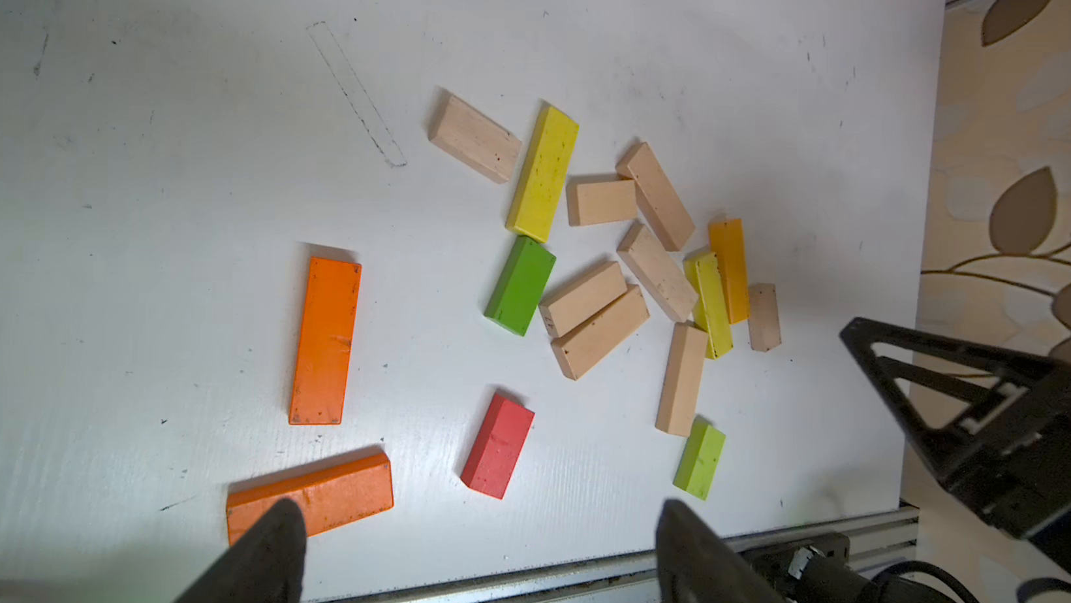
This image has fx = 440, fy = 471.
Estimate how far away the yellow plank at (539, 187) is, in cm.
30.3
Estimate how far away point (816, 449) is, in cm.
49.8
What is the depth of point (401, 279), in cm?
28.0
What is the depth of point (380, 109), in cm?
27.1
